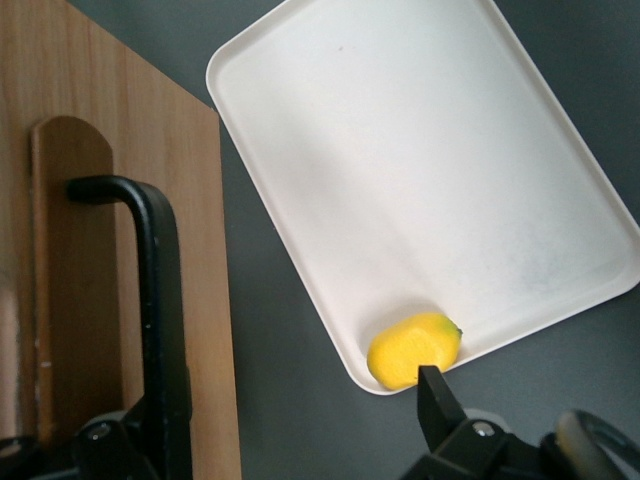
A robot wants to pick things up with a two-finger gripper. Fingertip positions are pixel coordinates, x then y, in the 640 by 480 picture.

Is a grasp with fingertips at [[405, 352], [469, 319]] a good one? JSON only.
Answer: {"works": false, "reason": "finger_hits_object"}

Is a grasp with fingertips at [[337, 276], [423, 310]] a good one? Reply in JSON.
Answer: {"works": false, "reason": "finger_hits_object"}

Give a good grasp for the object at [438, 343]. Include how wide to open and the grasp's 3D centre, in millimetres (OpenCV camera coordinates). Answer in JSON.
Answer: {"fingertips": [[395, 307], [426, 370]], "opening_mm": 61, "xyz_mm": [77, 88, 342]}

